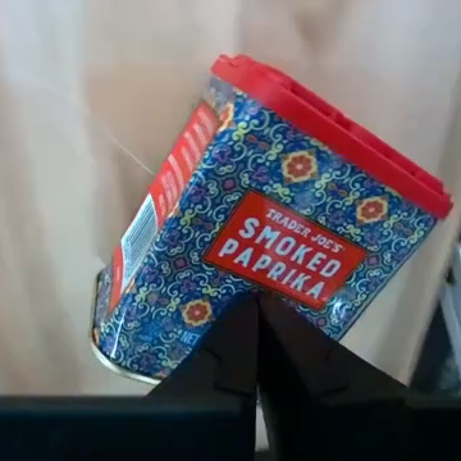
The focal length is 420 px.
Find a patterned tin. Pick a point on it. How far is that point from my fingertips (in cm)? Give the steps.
Where the fingertips would meet: pixel (254, 307), depth ≈ 11.0 cm
Patterned tin: pixel (291, 209), depth ≈ 9.4 cm
Forward = object depth − fingertip depth = 9.4 − 11.0 = -1.6 cm
Right of the fingertips ≈ 0.7 cm
Down from the fingertips ≈ -2.5 cm
Straight-line distance = √(forward² + right² + down²) = √((-1.6)² + 0.7² + (-2.5)²) = 3.0 cm
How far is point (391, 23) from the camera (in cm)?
10.8
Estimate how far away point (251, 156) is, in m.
0.088
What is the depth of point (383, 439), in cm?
4.0
